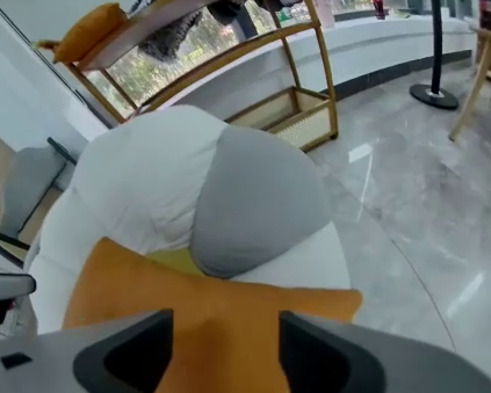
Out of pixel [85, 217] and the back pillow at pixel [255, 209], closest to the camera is the back pillow at pixel [255, 209].
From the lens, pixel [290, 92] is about 82 cm away.
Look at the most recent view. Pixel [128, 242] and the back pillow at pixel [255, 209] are 40 cm apart.
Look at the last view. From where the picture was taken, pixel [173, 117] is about 37 cm away.
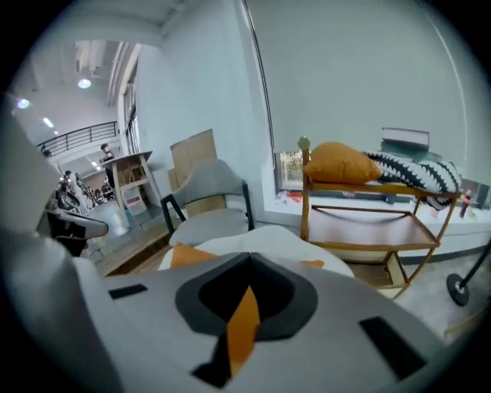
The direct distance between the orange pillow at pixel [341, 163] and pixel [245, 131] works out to 57 cm.
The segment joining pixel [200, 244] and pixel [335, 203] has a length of 87 cm.
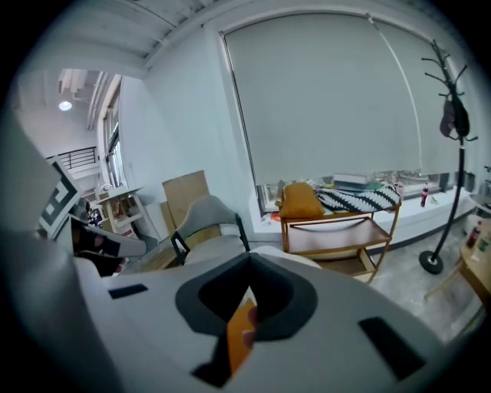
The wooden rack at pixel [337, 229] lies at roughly 65 cm from the camera.
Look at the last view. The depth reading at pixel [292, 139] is 83 cm.
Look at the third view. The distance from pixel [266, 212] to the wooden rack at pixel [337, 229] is 66 cm.
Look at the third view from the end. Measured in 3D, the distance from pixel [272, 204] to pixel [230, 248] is 11 cm.
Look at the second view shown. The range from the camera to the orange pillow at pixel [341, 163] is 23 cm.
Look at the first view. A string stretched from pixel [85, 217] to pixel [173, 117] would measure 38 cm.
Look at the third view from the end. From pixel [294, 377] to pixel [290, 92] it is 99 cm.
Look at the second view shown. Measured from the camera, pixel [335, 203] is 71 cm away.
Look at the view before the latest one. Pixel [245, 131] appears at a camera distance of 64 cm.
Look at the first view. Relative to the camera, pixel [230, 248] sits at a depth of 31 cm.
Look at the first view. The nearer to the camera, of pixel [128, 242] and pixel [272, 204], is pixel [272, 204].
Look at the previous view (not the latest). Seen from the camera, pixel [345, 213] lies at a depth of 51 cm.
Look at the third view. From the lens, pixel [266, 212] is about 116 cm away.
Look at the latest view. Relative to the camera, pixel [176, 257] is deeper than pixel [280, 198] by 60 cm.
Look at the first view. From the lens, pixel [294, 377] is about 6 cm away.
